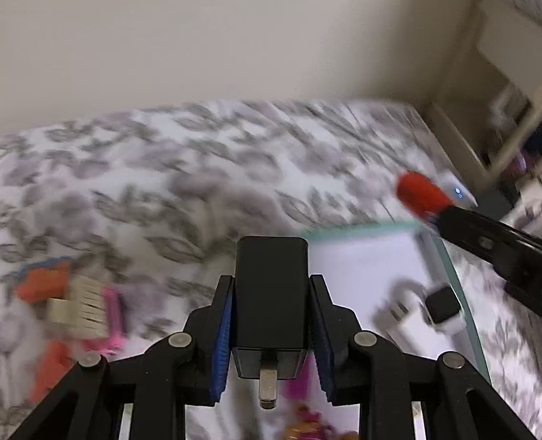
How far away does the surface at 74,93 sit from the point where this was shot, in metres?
0.352 metres

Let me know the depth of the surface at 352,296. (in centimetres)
28.4 centimetres

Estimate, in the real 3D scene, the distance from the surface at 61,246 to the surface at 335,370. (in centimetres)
31.3 centimetres

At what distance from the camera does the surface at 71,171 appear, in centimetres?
32.1 centimetres

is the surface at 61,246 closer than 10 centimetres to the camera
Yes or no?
no

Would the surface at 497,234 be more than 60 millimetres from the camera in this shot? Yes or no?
yes

